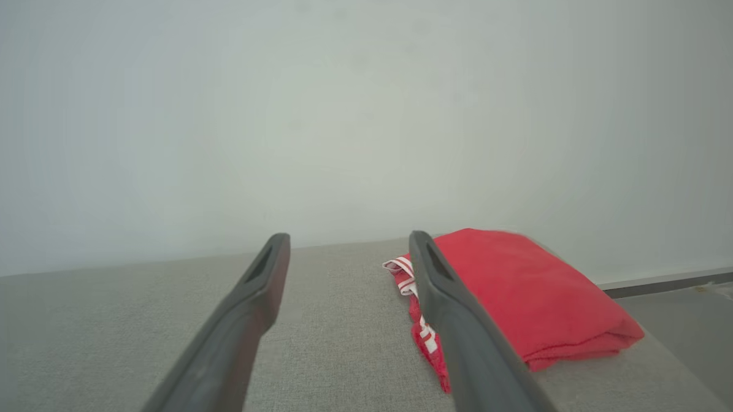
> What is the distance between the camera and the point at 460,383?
6.8 centimeters
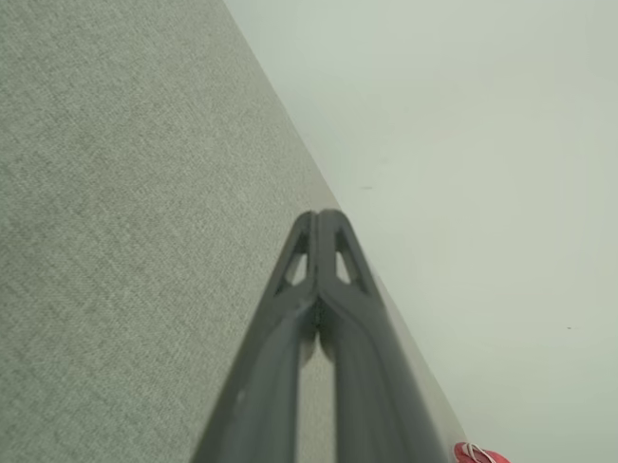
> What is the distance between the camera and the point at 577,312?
66.9 centimeters
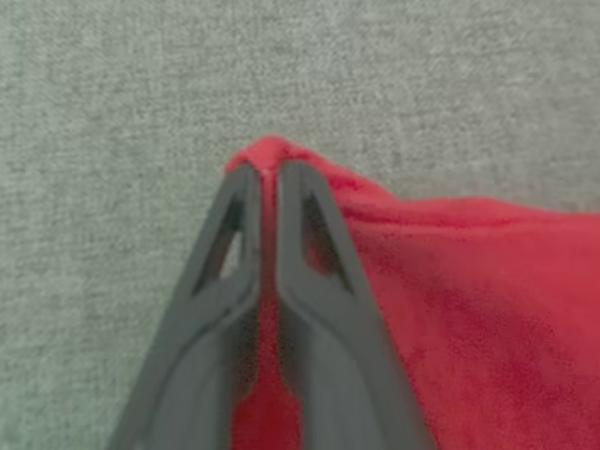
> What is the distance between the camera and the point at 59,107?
11.9 centimeters
